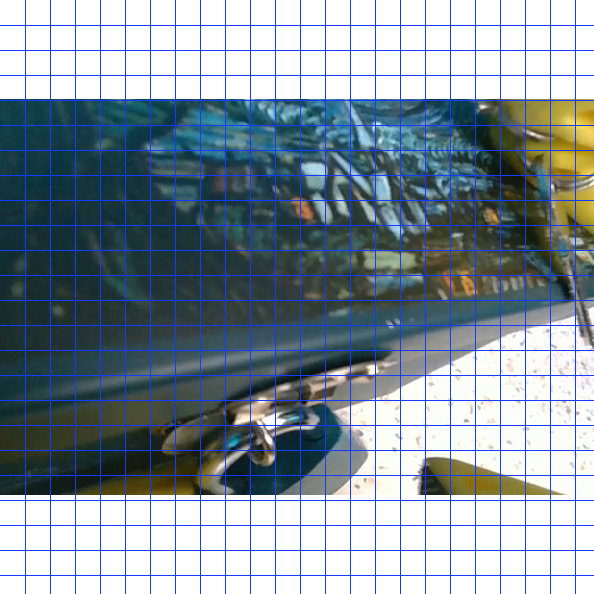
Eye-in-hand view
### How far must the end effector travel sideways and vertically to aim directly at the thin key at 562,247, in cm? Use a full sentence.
Depth aside, aligning with the thin key at 562,247 needs a move of 3.7 cm to the right and 4.7 cm up.

